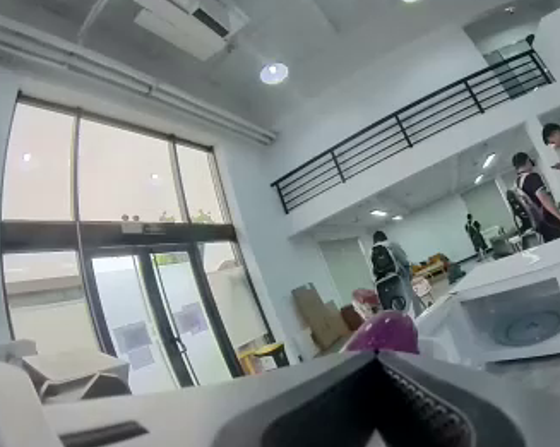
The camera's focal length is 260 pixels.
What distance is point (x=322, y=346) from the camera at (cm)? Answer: Approximately 451.2 centimetres.
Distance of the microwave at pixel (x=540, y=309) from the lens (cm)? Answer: Approximately 47.3 centimetres.
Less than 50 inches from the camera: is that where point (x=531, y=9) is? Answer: No.
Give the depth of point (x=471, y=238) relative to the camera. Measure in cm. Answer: Approximately 442.2 centimetres.
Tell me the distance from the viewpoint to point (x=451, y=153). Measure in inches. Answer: Approximately 144.4 inches.
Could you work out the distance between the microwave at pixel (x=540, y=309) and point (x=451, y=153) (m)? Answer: Approximately 4.116 metres.
